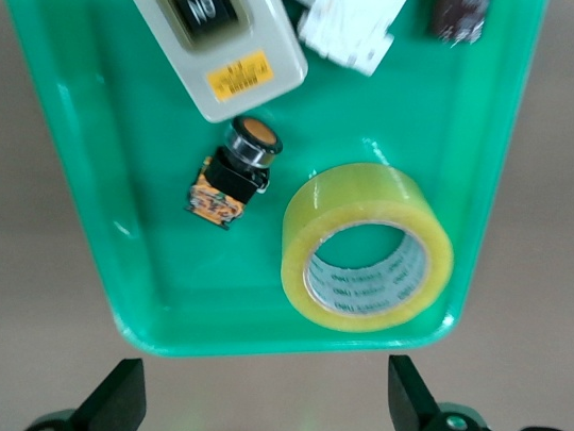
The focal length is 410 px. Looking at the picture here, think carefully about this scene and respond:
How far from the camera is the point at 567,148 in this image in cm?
27.4

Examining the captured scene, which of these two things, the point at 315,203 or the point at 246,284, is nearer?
the point at 315,203

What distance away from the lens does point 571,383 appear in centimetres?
41.7

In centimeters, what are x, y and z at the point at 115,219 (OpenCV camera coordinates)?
(-11.4, 0.3, 27.6)

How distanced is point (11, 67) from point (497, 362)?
0.459 meters

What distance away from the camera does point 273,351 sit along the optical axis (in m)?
0.335

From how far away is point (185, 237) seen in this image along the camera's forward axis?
1.008 feet

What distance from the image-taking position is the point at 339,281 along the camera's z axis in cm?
31.5

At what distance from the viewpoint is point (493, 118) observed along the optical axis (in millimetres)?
238

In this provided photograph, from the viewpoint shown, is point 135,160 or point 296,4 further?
point 135,160

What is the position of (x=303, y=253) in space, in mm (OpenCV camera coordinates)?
(10, 24, 258)

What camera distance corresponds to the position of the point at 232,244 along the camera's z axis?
1.024ft

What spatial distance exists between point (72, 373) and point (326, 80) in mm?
354

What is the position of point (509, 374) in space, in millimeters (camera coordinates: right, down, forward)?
(222, 158, 406)

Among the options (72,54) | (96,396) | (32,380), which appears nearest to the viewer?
(96,396)

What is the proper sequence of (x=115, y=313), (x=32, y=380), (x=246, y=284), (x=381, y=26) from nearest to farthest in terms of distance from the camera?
(x=381, y=26) → (x=115, y=313) → (x=246, y=284) → (x=32, y=380)

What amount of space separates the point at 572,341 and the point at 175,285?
36.6 cm

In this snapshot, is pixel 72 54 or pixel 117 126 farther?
pixel 117 126

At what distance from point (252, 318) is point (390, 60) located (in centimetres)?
22.3

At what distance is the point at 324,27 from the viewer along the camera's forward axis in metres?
0.199

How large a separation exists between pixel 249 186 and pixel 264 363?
0.209m

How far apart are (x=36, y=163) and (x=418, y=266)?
26.5 centimetres

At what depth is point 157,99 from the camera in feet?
0.819
